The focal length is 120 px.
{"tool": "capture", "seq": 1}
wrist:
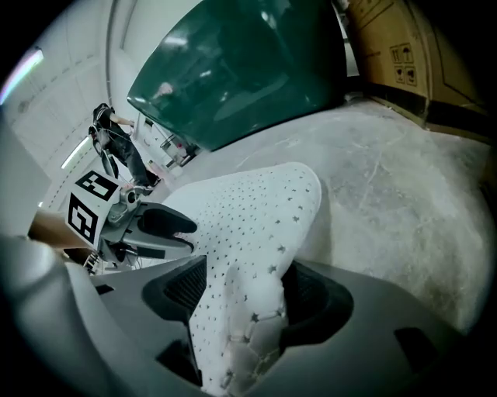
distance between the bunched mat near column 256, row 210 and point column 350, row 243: 96 millimeters
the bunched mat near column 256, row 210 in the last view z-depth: 123 millimeters
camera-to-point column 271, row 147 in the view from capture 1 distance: 289 millimeters
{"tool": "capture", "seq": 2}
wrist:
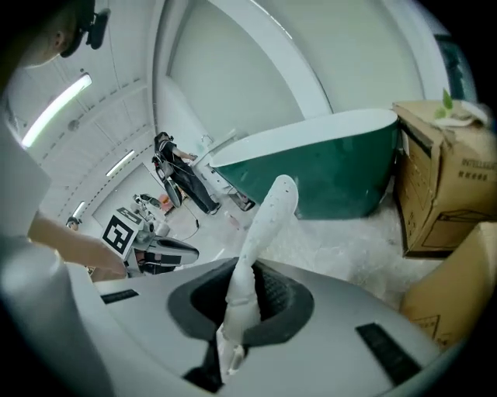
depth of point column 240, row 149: 1135 millimeters
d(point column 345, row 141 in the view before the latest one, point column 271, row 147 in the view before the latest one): 174 millimeters
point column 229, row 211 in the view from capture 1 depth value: 140 millimeters
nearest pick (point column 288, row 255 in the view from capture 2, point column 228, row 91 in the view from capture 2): point column 288, row 255 in the view from capture 2
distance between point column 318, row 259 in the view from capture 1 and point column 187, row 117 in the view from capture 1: 668 millimeters
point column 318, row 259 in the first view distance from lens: 104 millimeters
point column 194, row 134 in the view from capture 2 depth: 1839 millimeters
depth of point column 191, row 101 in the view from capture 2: 1456 millimeters
